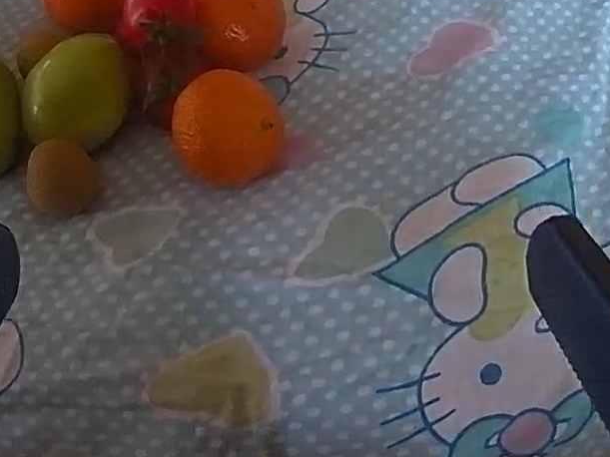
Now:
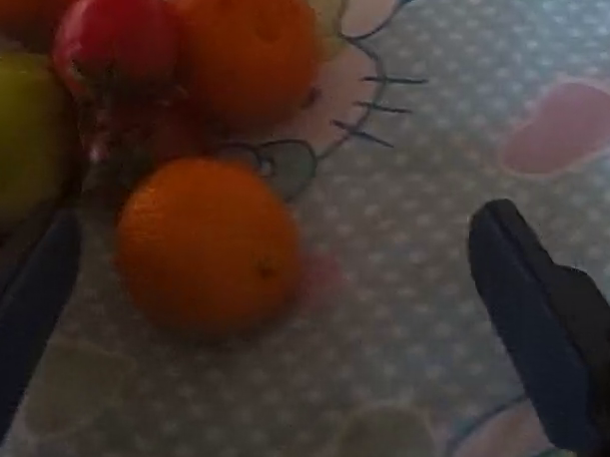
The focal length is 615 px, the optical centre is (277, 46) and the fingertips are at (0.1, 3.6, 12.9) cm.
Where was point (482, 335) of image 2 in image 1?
[407, 161]
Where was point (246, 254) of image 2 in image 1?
[256, 120]
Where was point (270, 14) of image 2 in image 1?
out of view
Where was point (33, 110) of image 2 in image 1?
[106, 62]
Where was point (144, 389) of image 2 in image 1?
[193, 224]
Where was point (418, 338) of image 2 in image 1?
[365, 167]
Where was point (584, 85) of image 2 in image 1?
[462, 22]
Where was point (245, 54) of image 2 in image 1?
[242, 17]
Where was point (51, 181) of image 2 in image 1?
[118, 110]
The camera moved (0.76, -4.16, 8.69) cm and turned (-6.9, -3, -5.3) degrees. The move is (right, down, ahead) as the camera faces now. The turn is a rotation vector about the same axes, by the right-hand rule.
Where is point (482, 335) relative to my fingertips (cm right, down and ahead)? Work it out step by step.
Match in image 1: (407, 161)
Lens distortion: too large to triangulate
Estimated depth ≈ 11.3 cm
Right of the camera ≈ 4.3 cm
Down from the camera ≈ 6.1 cm
From the fingertips = (right, down, depth) - fingertips = (4.3, 6.1, 11.3) - (0.1, 3.6, 12.9) = (4.2, 2.5, -1.6) cm
Between the fingers? no
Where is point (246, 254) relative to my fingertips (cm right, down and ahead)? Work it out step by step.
Match in image 1: (256, 120)
Lens distortion: small
With the camera's turn undone = (256, 120) rotated by (6.9, 3, 5.3) degrees = (285, 45)
Shift in y = 45 - 254 = -209 px
Pixels from centre = 45 - 46 = -1 px
Depth = (focal length × move down - pixels from centre × move ahead) / shift = (615 × (-4.16) - (-1) × 8.69) / (-209) = (-2558.4 - (-8.69)) / (-209) = -2549.71 / (-209) = 12.2 cm
Right of the camera ≈ -0.6 cm
Down from the camera ≈ 4.3 cm
From the fingertips = (right, down, depth) - fingertips = (-0.6, 4.3, 12.2) - (0.1, 3.6, 12.9) = (-0.7, 0.7, -0.7) cm
Between the fingers? yes
